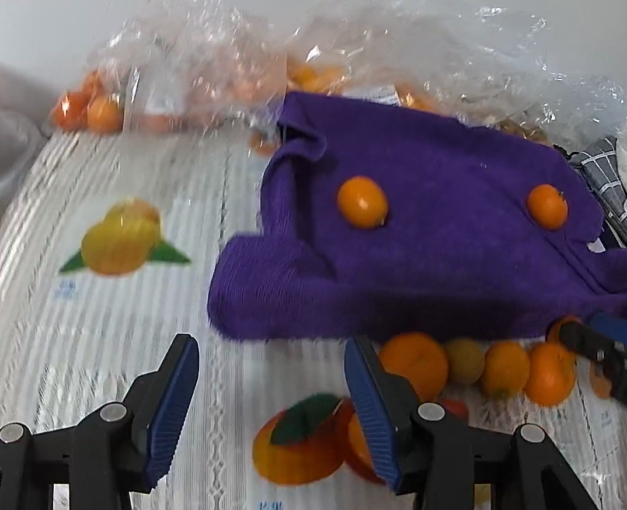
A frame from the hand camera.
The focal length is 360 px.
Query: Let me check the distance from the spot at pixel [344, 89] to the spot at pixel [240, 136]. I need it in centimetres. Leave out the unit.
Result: 11.1
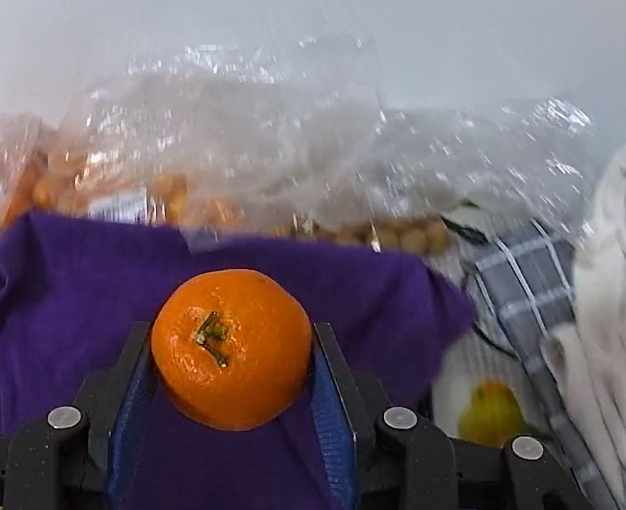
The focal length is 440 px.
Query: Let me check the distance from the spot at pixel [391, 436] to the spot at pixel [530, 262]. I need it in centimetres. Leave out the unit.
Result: 27.6
